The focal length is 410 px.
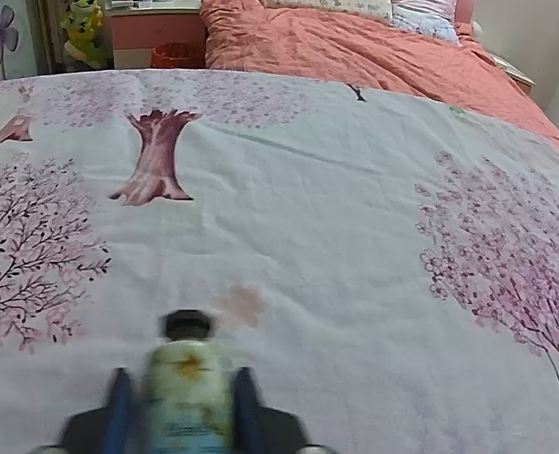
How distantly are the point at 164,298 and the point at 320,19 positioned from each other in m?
1.703

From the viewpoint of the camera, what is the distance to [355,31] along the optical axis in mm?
1524

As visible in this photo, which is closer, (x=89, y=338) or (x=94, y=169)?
(x=89, y=338)

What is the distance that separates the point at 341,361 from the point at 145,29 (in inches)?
71.54

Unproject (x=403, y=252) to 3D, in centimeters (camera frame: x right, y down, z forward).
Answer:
(6.1, 1.1, 19.1)

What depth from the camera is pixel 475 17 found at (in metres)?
2.078

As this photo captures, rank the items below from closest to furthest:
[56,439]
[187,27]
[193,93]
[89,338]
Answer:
[56,439], [89,338], [193,93], [187,27]

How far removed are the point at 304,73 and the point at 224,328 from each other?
100.7 cm

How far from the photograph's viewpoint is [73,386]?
0.366ft

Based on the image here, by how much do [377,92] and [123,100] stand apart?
21.6 cm

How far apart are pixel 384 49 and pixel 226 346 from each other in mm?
1545

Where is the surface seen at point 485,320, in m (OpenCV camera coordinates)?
(0.100, 0.039, 0.171)

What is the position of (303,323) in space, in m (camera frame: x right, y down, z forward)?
(0.010, 0.036, 0.150)

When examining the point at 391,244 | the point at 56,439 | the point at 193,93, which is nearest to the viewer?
the point at 56,439

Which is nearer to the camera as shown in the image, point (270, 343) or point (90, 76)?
point (270, 343)

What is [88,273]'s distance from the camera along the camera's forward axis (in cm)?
14.6

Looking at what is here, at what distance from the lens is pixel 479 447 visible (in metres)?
0.124

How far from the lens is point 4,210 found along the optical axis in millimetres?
164

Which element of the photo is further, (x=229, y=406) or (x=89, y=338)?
(x=89, y=338)

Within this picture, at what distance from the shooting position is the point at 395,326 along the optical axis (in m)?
0.158

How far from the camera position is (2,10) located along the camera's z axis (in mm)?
1218

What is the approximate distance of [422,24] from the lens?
5.837ft

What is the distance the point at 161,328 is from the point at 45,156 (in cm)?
13.5
